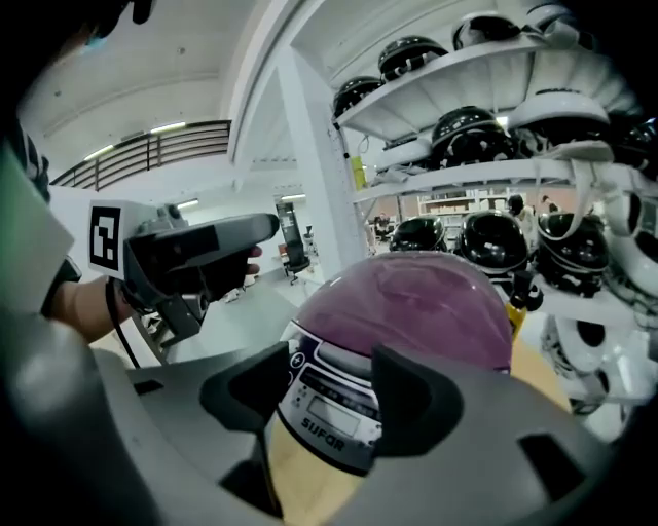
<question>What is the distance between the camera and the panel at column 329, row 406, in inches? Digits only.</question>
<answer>3.6</answer>
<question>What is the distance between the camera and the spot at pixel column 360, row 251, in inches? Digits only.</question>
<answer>36.0</answer>
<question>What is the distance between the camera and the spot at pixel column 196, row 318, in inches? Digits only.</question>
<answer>4.8</answer>
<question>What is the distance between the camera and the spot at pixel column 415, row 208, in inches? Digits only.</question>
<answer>172.4</answer>
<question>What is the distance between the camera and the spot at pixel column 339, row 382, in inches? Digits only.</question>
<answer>4.0</answer>
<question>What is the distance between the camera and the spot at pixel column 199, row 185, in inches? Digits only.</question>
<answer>96.6</answer>
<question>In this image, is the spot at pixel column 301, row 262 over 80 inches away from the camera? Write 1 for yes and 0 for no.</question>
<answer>1</answer>
